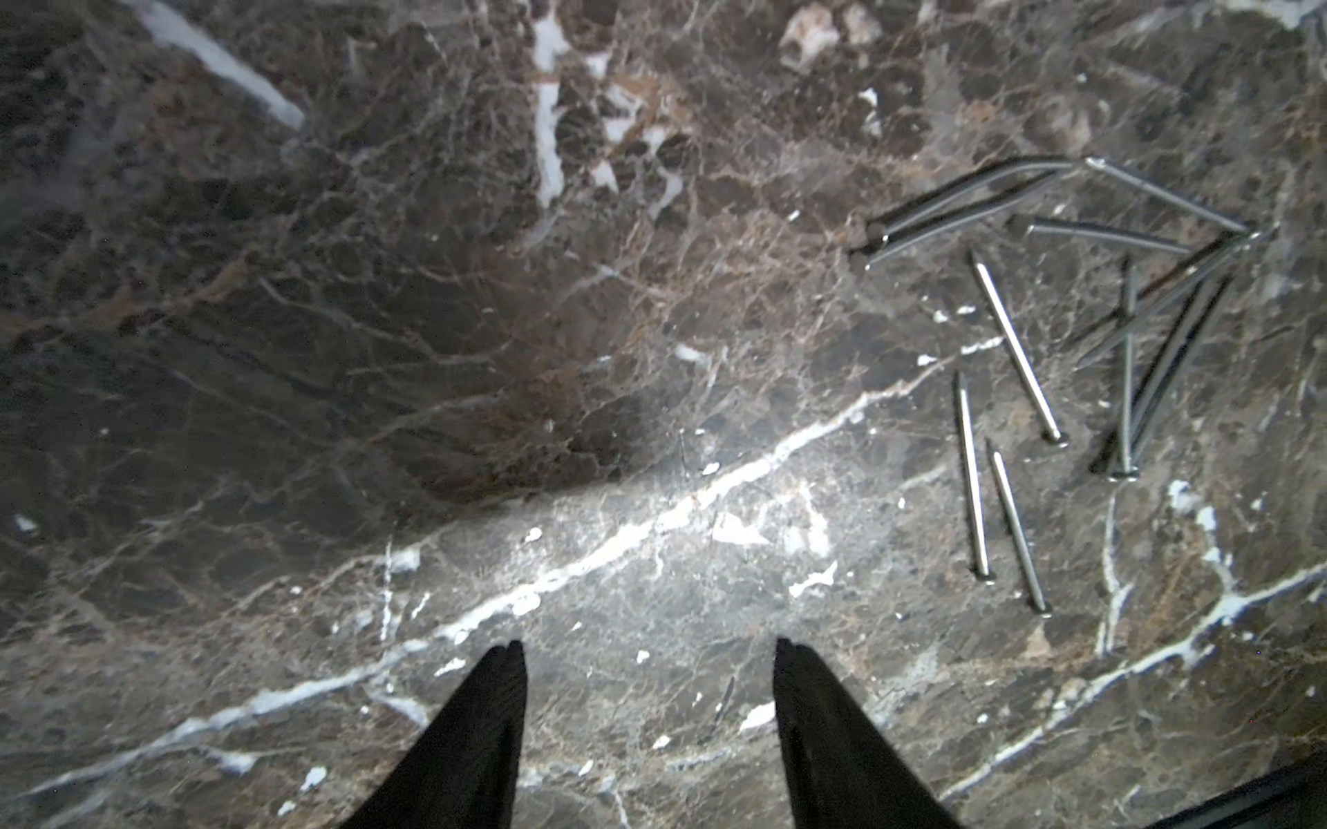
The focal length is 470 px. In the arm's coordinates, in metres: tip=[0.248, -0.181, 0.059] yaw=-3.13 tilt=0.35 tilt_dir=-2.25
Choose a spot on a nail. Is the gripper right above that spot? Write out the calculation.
Nail: at (1052, 436)
Spot straight below the gripper: (616, 550)
Offset right in the picture ≈ 0.152 m
Offset up in the picture ≈ 0.025 m
Picture right, in the arm's axes = (cos(yaw), sin(yaw)) = (cos(-3.13), sin(-3.13)) = (-1.000, -0.012)
Picture up, in the arm's axes = (-sin(yaw), cos(yaw)) = (0.012, -1.000)
Move = offset right · picture right + offset up · picture up = 0.152 · (-1.000, -0.012) + 0.025 · (0.012, -1.000) = (-0.152, -0.027) m
Target = tip + move = (0.248, -0.181) + (-0.152, -0.027) = (0.096, -0.208) m
Length of the move = √((-0.152)² + (-0.027)²) = 0.154 m
Lined up (within 0.02 m)? 0.154 ≥ 0.02, so no
